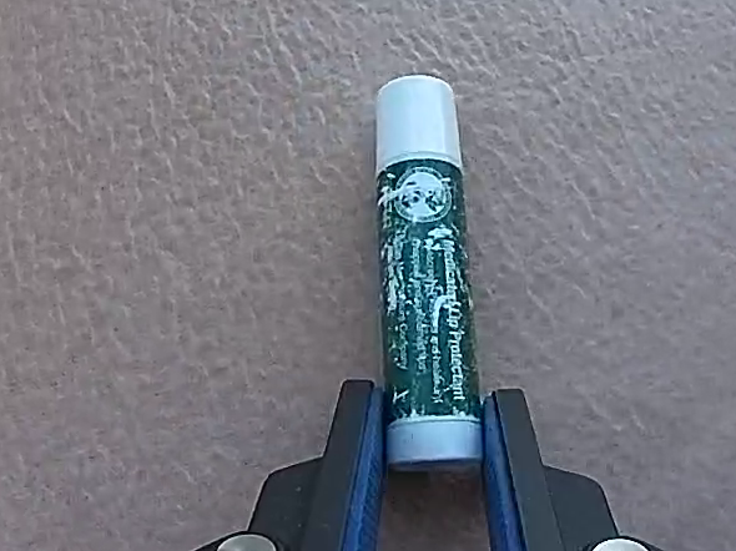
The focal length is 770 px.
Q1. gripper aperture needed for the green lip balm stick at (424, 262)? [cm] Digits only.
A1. 1.4

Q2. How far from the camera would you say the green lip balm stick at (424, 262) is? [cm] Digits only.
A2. 12.7

